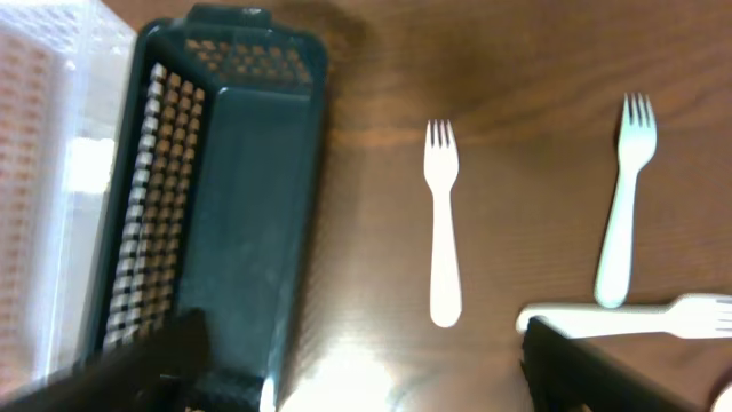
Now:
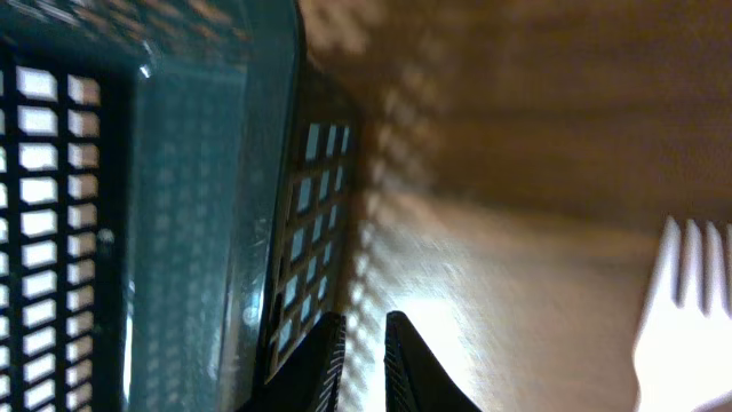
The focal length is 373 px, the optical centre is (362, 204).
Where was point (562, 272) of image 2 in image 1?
[392, 151]
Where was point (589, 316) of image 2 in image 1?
[406, 167]
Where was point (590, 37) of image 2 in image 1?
[384, 60]
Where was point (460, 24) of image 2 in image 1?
[337, 59]
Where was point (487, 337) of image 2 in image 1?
[368, 187]
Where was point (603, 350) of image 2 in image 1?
[414, 181]
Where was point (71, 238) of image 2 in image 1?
[134, 188]
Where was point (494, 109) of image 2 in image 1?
[355, 89]
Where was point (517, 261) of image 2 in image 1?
[374, 150]
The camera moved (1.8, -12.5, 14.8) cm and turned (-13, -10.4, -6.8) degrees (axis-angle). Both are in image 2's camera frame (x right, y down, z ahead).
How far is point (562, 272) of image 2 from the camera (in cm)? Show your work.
In image 1: (392, 151)
Lens distortion: small
Corrected for the turn = (392, 151) rotated by (13, 10.4, 6.8) degrees = (478, 65)
Parallax in y = 65 − 272 = -207 px
Pixels from centre = 65 − 204 = -139 px
Depth = (focal length × move down − pixels from centre × move ahead) ÷ parallax = (373 × (-12.5) − (-139) × 14.8) ÷ (-207) = (-4662.5 − (-2057.2)) ÷ (-207) = -2605.3 ÷ (-207) = 12.6 cm
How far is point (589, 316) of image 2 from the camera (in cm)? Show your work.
In image 1: (406, 167)
Lens distortion: small
Corrected for the turn = (406, 167) rotated by (13, 10.4, 6.8) degrees = (491, 85)
Parallax in y = 85 − 316 = -231 px
Pixels from centre = 85 − 204 = -119 px
Depth = (focal length × move down − pixels from centre × move ahead) ÷ parallax = (373 × (-12.5) − (-119) × 14.8) ÷ (-231) = (-4662.5 − (-1761.2)) ÷ (-231) = -2901.3 ÷ (-231) = 12.6 cm
